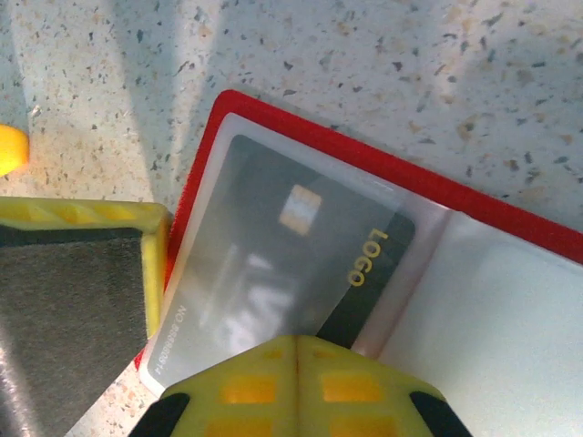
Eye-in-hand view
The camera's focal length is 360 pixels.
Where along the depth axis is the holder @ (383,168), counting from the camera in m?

0.087 metres

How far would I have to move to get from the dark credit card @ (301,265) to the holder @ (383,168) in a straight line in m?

0.032 metres

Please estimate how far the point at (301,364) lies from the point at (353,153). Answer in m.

0.051 metres

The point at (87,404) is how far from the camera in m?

0.086 metres

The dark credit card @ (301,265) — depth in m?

0.094 metres

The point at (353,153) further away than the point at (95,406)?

no

